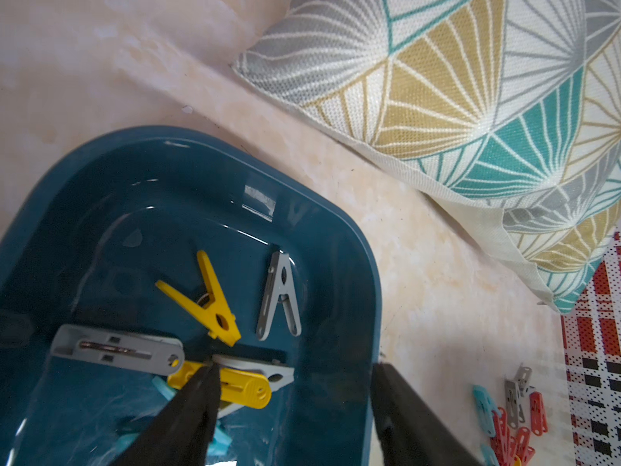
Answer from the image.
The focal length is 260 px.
(1) in gripper-cam coordinates, is the patterned pillow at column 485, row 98 an up move or a down move?
Solution: up
(2) What's the depth to the yellow clothespin at column 214, row 314?
Solution: 0.152 metres
(3) how far forward must the claw go to be level with the patterned pillow
Solution: 0.098 metres
